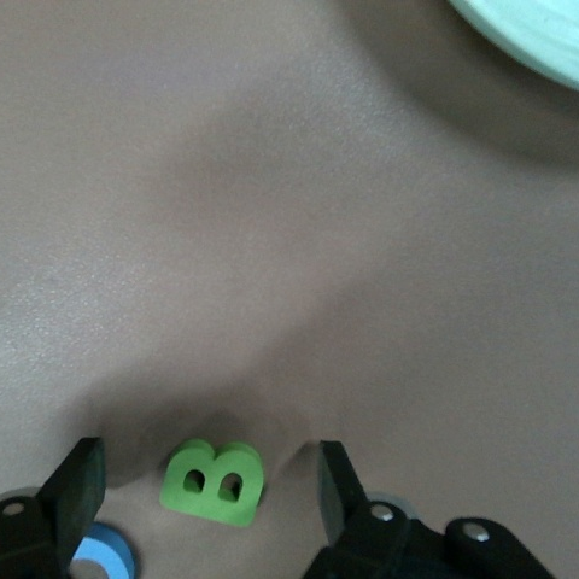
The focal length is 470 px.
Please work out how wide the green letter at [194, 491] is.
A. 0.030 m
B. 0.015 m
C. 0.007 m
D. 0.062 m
A
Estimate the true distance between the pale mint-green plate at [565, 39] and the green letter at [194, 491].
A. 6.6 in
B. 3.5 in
A
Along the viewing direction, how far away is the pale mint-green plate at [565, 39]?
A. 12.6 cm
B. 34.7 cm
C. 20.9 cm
A
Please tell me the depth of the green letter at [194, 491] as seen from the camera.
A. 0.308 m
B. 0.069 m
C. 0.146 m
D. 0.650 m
C
